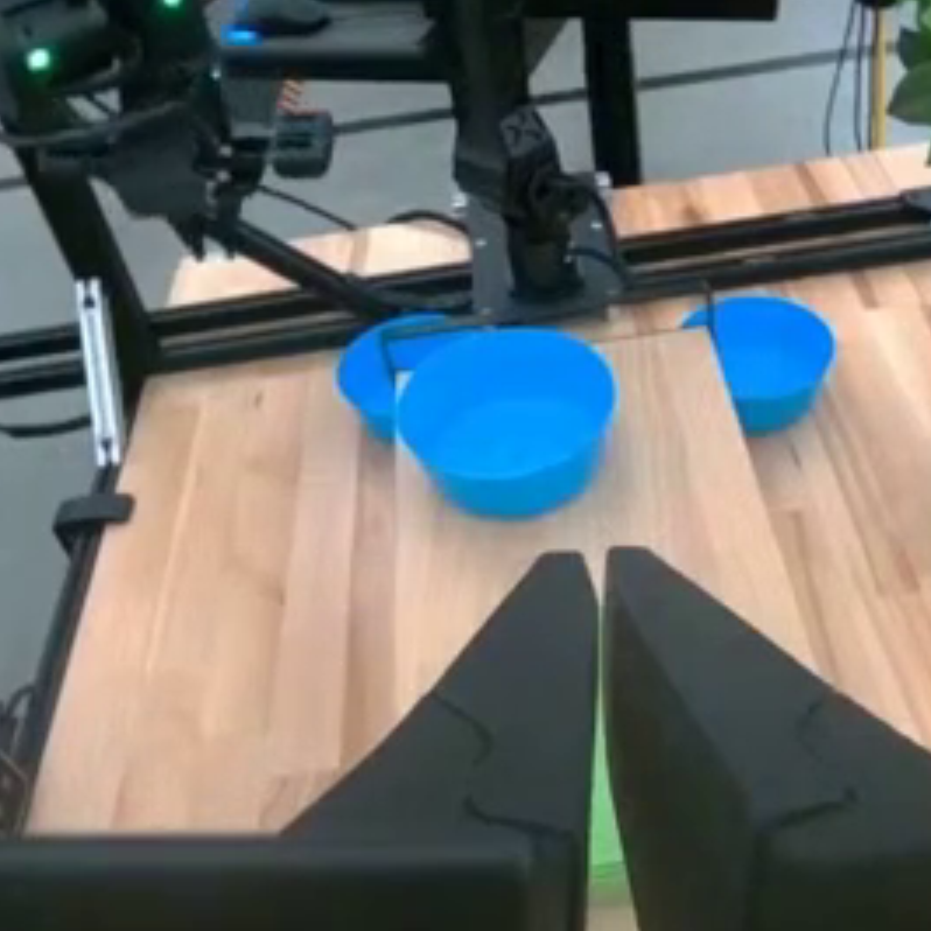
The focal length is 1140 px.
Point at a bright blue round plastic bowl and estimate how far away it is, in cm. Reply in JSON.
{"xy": [512, 397], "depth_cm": 64.4}
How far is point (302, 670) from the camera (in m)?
0.738
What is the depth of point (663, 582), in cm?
9.5
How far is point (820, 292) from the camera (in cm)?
94.7
